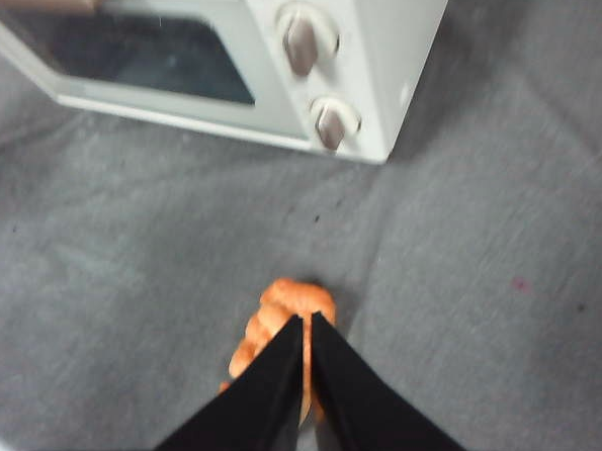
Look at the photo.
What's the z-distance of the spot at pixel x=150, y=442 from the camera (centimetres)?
about 32.9 cm
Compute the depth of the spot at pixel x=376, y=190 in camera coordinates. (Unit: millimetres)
about 369 mm
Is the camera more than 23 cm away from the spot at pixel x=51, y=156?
yep
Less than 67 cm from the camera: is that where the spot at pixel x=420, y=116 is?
yep
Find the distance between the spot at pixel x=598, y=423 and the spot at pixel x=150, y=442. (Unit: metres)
about 0.290 m
